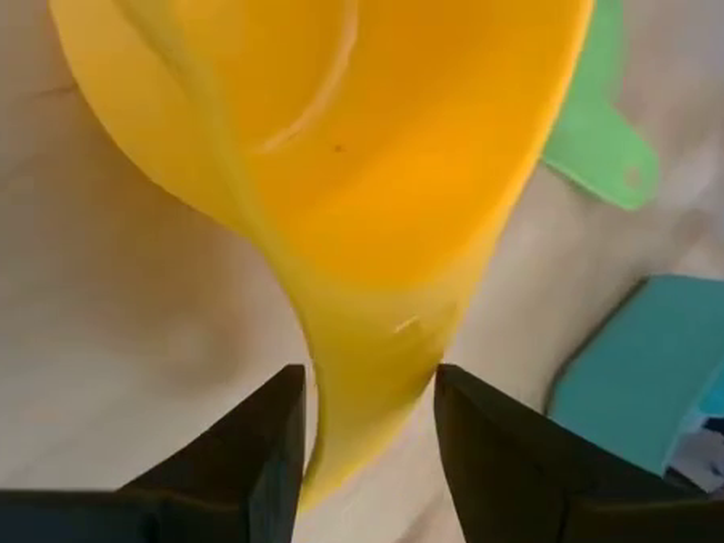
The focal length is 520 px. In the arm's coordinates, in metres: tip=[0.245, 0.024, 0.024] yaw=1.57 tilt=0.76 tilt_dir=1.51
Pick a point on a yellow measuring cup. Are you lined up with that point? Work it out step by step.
Yellow measuring cup: pixel (338, 120)
Spot straight below the gripper: (368, 383)
Offset right in the image ~ 0.010 m, after correcting for the viewing angle (in raw pixels, the point is left of the landing spot)
Offset up in the image ~ 0.051 m
Image right, in the arm's axes = (cos(yaw), sin(yaw)) = (cos(1.57), sin(1.57)) = (0.001, 1.000)
Image up, in the arm's axes = (-sin(yaw), cos(yaw)) = (-1.000, 0.001)
Move = offset right * image right + offset up * image up = 0.010 * (0.001, 1.000) + 0.051 * (-1.000, 0.001) = (-0.051, 0.010) m
Target = tip + move = (0.245, 0.024) + (-0.051, 0.010) = (0.194, 0.034) m
Length of the move = sqrt((-0.051)**2 + 0.010**2) = 0.052 m
Lined up (within 0.02 m)? 0.052 >= 0.02, so no
